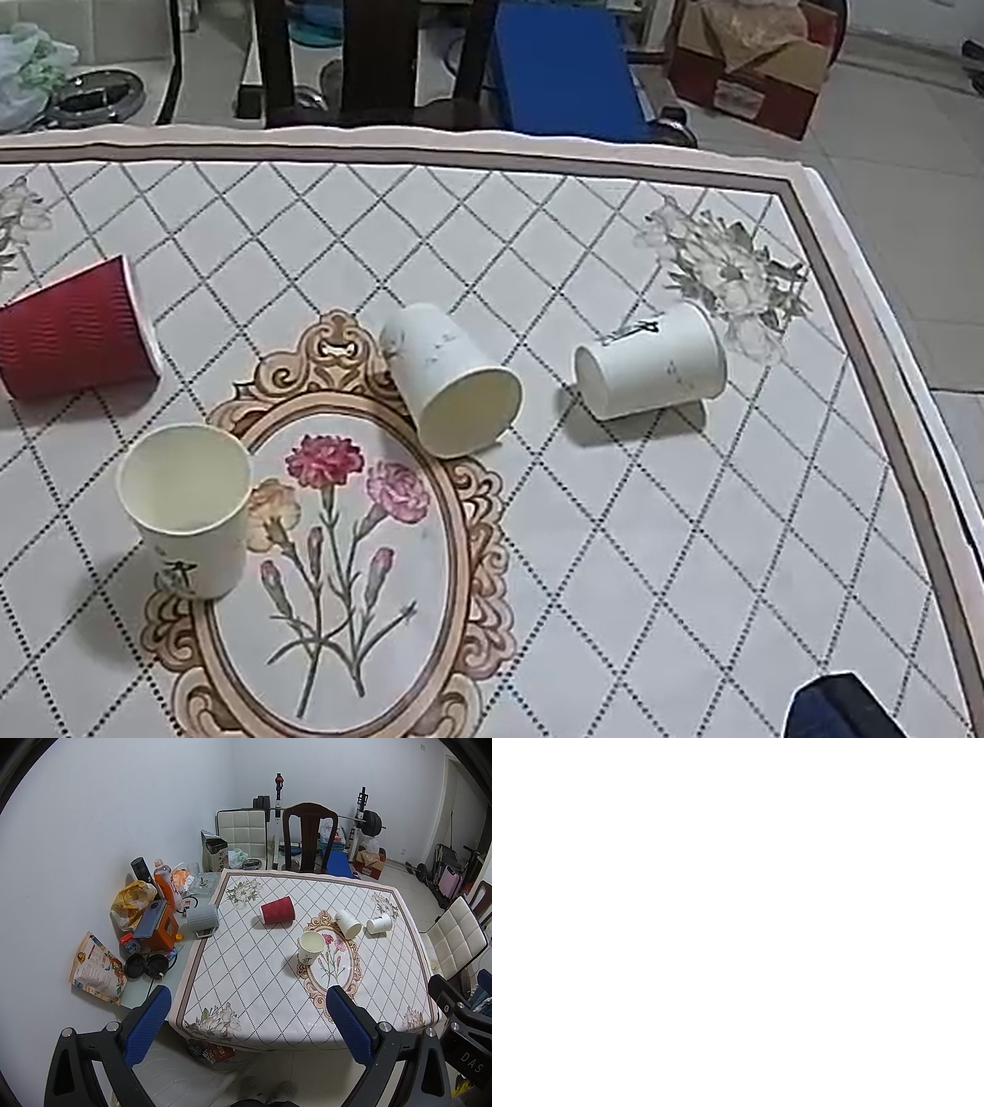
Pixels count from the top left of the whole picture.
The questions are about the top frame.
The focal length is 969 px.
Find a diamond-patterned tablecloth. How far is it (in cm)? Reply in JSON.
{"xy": [543, 673], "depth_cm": 53.5}
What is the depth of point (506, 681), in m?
0.53
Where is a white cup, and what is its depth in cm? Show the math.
Location: (450, 376)
Opposite edges: (421, 305), (487, 448)
Size in the image = sqrt((487 - 421)^2 + (448 - 305)^2) = 157 px
Real size: about 10.2 cm
Depth = focal length * real size / size in the image = 969 * 10.2 / 157 = 63.0 cm
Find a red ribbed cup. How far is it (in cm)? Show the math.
Location: (72, 327)
Opposite edges: (50, 282), (89, 394)
Size in the image = sqrt((89 - 50)^2 + (394 - 282)^2) = 119 px
Real size: about 7.9 cm
Depth = focal length * real size / size in the image = 969 * 7.9 / 119 = 64.3 cm
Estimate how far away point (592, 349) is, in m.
0.63
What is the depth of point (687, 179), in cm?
85.4
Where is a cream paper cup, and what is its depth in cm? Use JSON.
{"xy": [184, 513], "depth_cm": 50.6}
